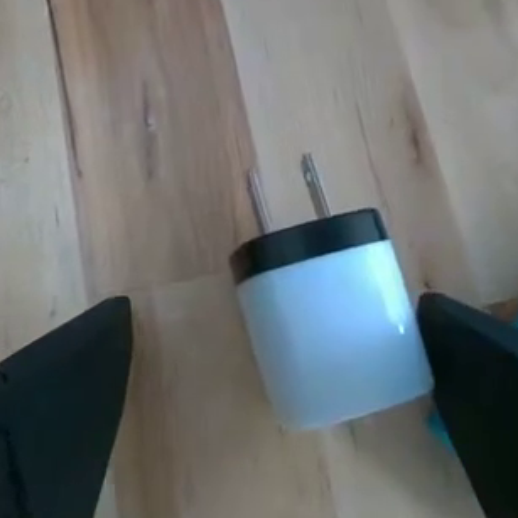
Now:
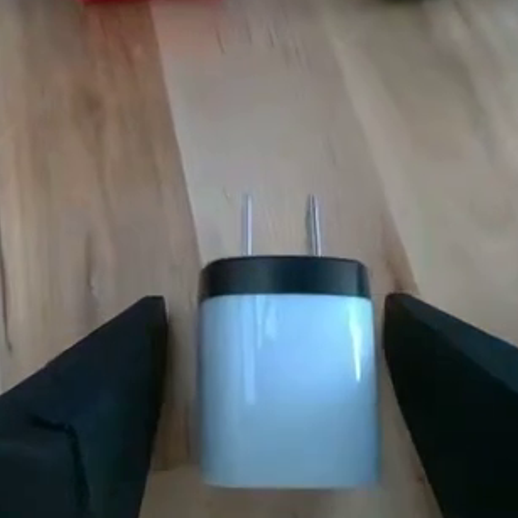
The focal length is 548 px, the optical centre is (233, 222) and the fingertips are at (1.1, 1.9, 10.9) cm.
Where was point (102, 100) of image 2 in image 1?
out of view
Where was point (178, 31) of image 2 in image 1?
out of view
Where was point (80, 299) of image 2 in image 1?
[139, 134]
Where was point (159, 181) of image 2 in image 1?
[206, 39]
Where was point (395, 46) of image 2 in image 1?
out of view
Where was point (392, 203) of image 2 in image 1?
[412, 66]
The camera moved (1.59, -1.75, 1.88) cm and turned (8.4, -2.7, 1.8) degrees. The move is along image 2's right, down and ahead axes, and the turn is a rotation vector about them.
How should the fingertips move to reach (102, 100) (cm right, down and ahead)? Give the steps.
In image 1: out of view, so can't triangulate
Estimated depth ~ 13.5 cm
Right of the camera = (x - centre x) * depth / focal length = (102 - 233) * 13.5 / 548 = -3.2 cm
Down from the camera = (y - centre y) * depth / focal length = (100 - 222) * 13.5 / 548 = -3.0 cm
Offset = (right, down, depth) - fingertips = (-3.2, -3.0, 13.5) - (1.1, 1.9, 10.9) = (-4.3, -4.9, 2.6) cm
Between the fingers? no
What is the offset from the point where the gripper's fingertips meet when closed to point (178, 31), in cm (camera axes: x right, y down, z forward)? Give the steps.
In image 1: out of view, so can't triangulate
Estimated depth ~ 14.4 cm
Right of the camera = (x - centre x) * depth / focal length = (178 - 233) * 14.4 / 548 = -1.4 cm
Down from the camera = (y - centre y) * depth / focal length = (31 - 222) * 14.4 / 548 = -5.0 cm
Offset = (right, down, depth) - fingertips = (-1.4, -5.0, 14.4) - (1.1, 1.9, 10.9) = (-2.5, -6.9, 3.5) cm
Between the fingers? no
